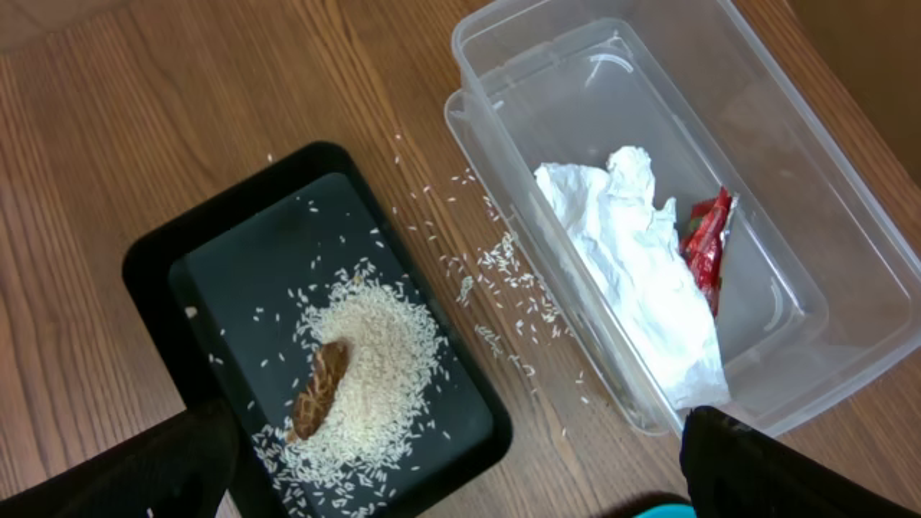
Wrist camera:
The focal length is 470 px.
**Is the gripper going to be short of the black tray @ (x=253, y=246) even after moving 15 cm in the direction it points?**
Yes

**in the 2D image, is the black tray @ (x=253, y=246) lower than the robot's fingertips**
No

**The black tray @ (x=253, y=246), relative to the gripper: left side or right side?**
Left

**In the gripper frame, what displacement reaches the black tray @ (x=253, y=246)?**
Left by 16.9 cm / down by 8.5 cm / forward by 27.4 cm

